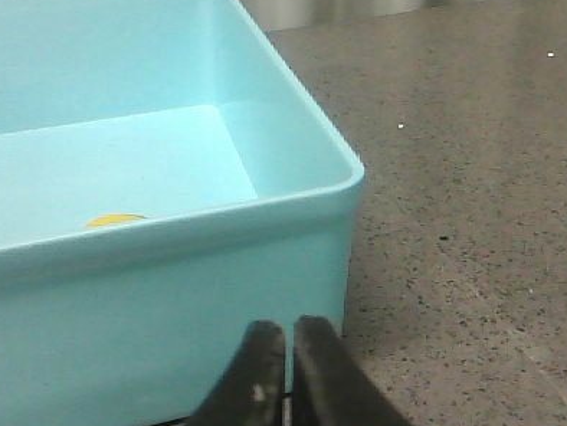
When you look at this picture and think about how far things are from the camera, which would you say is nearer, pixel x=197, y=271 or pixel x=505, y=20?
Pixel x=197, y=271.
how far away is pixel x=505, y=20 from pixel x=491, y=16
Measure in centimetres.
1.7 centimetres.
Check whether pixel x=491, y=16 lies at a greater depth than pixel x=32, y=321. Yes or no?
Yes.
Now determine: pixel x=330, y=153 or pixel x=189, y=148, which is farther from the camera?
Pixel x=189, y=148.
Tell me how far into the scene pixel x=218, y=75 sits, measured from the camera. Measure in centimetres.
52.0 centimetres.
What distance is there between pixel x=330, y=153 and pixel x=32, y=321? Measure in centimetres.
12.6 centimetres.
